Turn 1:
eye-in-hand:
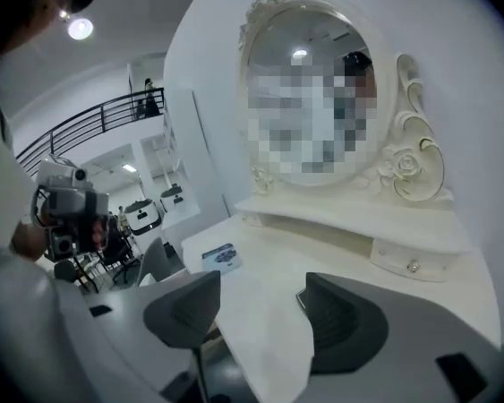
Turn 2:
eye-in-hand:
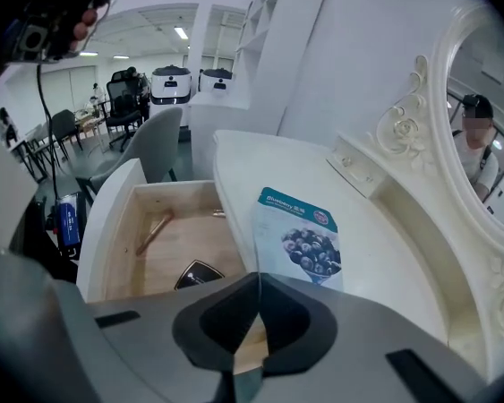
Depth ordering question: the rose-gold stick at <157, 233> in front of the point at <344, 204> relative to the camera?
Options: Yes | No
No
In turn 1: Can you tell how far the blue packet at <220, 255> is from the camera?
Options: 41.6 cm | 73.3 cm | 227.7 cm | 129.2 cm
41.6 cm
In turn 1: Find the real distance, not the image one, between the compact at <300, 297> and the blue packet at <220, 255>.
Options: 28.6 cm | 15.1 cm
28.6 cm
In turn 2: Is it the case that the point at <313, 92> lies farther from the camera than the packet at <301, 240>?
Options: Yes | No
Yes
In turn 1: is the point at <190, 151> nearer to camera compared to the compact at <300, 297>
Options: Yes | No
No
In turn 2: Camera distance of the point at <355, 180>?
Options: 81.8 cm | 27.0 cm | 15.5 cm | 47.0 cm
27.0 cm
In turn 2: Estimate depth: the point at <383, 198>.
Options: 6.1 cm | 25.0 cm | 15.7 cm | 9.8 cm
25.0 cm
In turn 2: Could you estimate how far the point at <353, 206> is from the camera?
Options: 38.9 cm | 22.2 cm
22.2 cm
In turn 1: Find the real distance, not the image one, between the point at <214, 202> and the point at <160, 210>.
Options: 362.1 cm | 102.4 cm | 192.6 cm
192.6 cm
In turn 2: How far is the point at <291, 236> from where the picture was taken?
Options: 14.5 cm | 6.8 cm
14.5 cm
